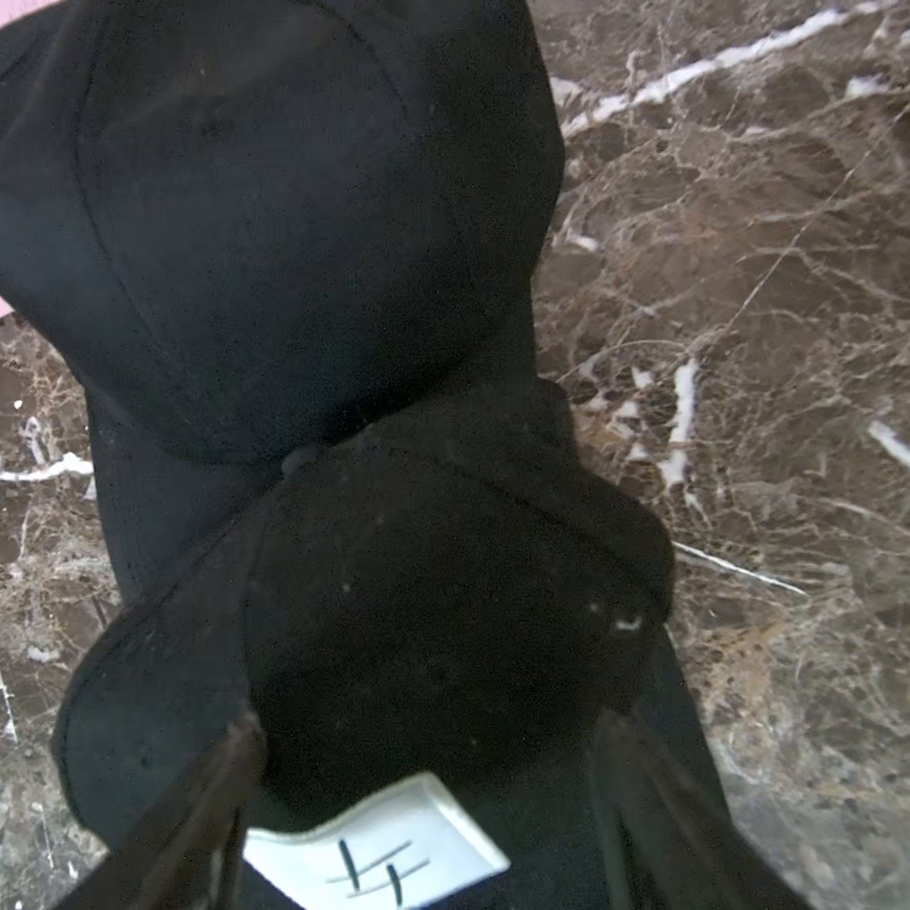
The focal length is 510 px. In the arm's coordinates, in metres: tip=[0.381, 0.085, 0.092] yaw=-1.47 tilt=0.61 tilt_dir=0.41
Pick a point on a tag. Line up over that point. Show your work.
Tag: pixel (374, 851)
Going straight down, the gripper lands at: (482, 640)
Error right in the picture: about -0.012 m
Error up in the picture: about -0.022 m
Picture right, in the arm's axes = (cos(yaw), sin(yaw)) = (cos(-1.47), sin(-1.47)) = (0.101, -0.995)
Picture up, in the arm's axes = (-sin(yaw), cos(yaw)) = (0.995, 0.101)
Move = error right * picture right + error up * picture up = -0.012 * (0.101, -0.995) + (-0.022) * (0.995, 0.101) = (-0.023, 0.010) m
Goal = tip + move = (0.381, 0.085) + (-0.023, 0.010) = (0.358, 0.095) m
Length of the move = sqrt((-0.023)^2 + 0.010^2) = 0.025 m
Lined up before the move (within 0.02 m)? 0.025 >= 0.02, so no
